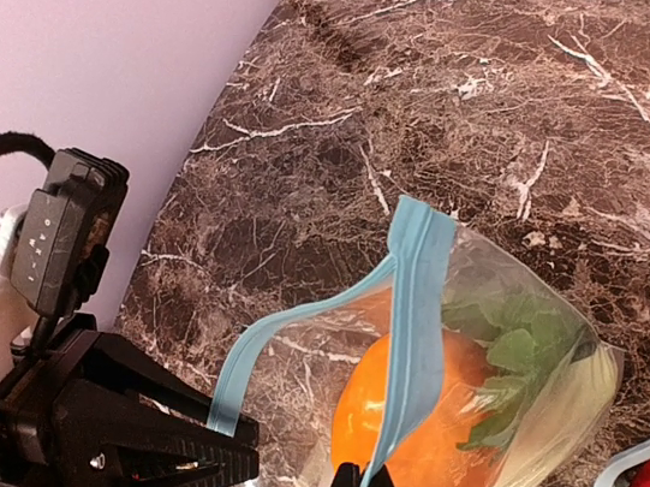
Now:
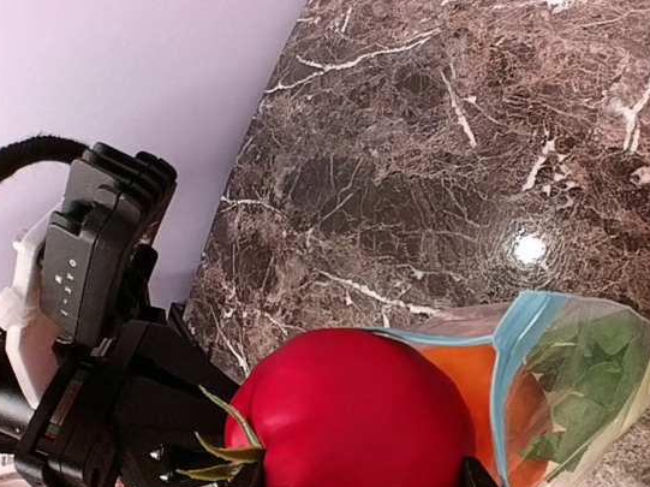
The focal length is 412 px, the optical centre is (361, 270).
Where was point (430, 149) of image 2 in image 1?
[348, 216]
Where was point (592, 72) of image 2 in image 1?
[493, 152]
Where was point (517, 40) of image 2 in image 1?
[429, 122]
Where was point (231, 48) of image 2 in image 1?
[162, 105]
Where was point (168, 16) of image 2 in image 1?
[108, 66]
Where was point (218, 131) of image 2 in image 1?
[142, 185]
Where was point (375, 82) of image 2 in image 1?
[299, 151]
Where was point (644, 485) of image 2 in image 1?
out of view
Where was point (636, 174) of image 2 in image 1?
[527, 238]
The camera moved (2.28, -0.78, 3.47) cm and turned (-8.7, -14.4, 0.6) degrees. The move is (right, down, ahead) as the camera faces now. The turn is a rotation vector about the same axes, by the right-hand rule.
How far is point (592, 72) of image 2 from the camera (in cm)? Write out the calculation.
Match in image 1: (493, 152)
Lens distortion: too large to triangulate
Depth by eye: about 22.1 cm
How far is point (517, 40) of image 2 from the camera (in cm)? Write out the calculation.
Match in image 1: (429, 122)
Lens distortion: too large to triangulate
Depth by eye: about 26.5 cm
